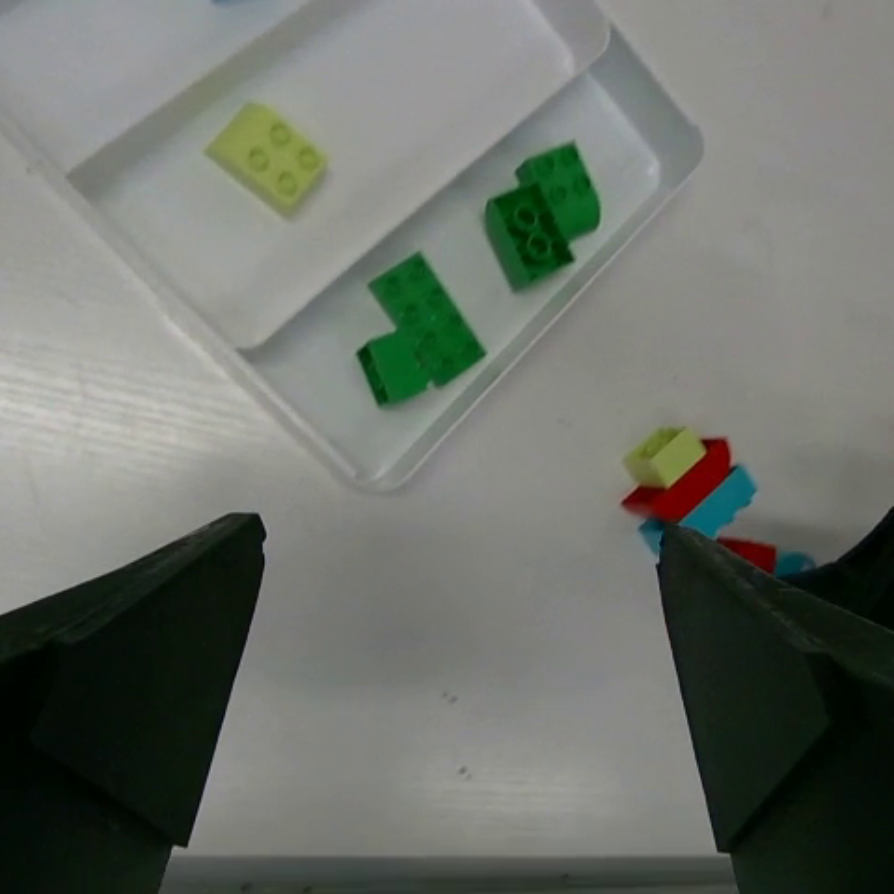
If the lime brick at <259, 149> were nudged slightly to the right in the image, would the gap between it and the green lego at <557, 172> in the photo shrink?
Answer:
Yes
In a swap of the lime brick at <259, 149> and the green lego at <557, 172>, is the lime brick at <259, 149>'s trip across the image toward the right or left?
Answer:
Right
